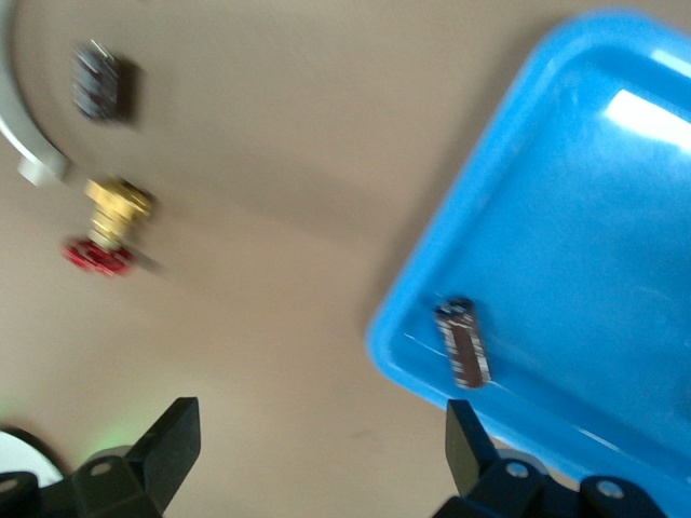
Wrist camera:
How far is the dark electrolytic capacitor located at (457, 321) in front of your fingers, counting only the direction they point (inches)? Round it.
5 in
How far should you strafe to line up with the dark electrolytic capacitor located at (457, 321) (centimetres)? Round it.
8 cm to the right
